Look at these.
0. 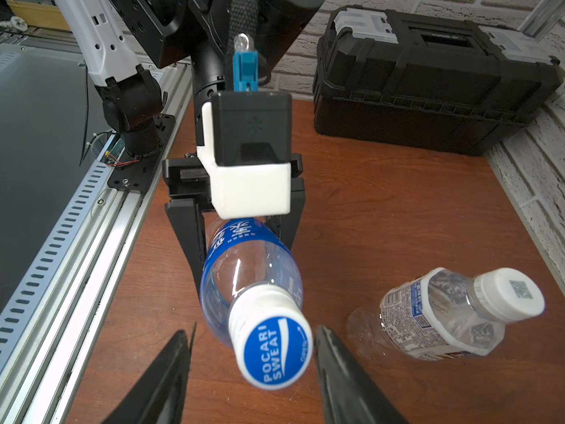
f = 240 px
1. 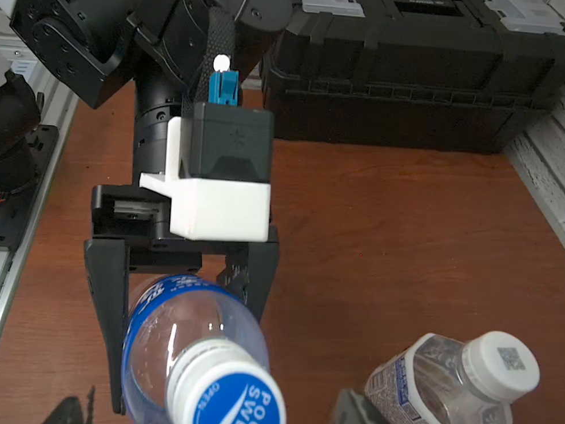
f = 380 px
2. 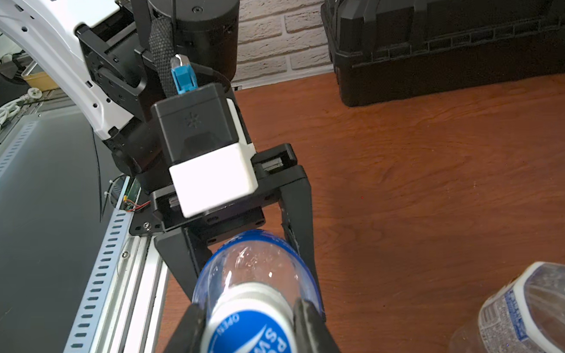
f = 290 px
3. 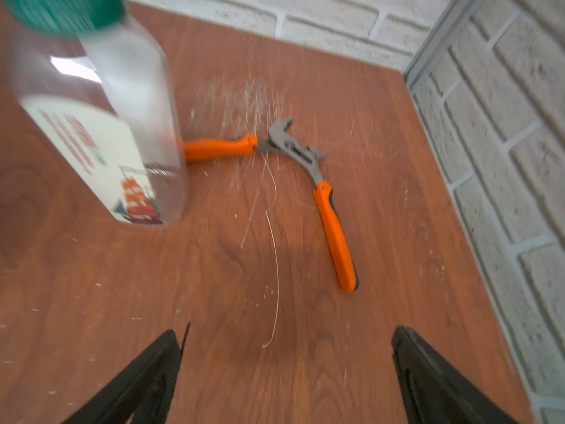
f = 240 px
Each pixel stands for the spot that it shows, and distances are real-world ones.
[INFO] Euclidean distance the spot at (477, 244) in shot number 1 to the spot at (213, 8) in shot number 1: 50.3 cm
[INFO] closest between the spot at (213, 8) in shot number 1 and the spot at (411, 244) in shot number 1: the spot at (213, 8) in shot number 1
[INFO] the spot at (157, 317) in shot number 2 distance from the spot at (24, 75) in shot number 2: 78.7 cm
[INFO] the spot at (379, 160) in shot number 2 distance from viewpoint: 48.4 cm
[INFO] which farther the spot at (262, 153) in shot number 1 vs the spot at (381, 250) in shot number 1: the spot at (381, 250) in shot number 1
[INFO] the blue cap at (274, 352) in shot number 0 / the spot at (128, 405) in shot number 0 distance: 4.3 cm
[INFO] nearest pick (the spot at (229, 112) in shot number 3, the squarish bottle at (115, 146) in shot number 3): the squarish bottle at (115, 146) in shot number 3
